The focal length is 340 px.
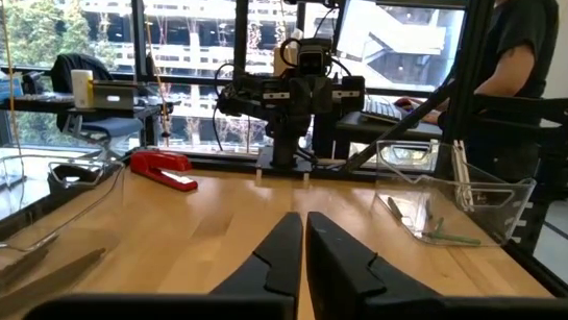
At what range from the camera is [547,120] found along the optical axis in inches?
28.24

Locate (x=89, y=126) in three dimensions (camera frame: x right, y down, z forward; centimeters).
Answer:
(-167.6, -28.6, 284.4)

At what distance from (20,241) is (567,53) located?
326.8 centimetres

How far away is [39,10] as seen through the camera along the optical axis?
116.85 inches

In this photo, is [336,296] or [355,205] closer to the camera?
[336,296]

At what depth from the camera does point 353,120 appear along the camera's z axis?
1.11 metres

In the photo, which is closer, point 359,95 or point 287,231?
point 287,231

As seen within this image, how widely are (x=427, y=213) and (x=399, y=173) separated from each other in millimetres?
119

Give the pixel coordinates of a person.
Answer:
[521, 43]

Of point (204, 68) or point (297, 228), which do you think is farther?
point (204, 68)

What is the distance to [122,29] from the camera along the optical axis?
3073 millimetres

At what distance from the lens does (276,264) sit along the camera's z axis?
0.223 feet

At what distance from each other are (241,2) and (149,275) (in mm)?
1022

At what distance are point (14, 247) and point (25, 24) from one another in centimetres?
349.9

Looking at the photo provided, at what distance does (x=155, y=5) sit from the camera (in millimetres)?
2997

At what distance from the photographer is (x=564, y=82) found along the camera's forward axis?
2.53 metres

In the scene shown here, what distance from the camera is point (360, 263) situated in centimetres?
6.9

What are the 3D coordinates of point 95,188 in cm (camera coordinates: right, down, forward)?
(-36.4, 5.4, 63.4)
